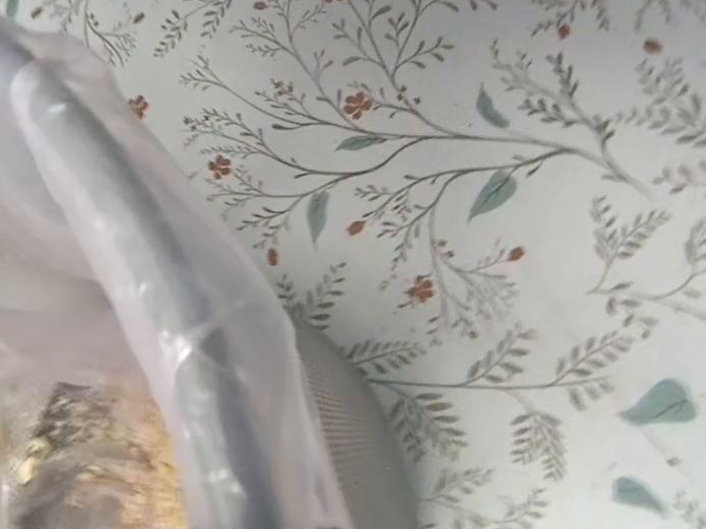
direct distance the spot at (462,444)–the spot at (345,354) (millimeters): 70
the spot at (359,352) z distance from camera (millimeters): 373
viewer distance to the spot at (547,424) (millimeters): 351
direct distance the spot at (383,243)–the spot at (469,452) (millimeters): 107
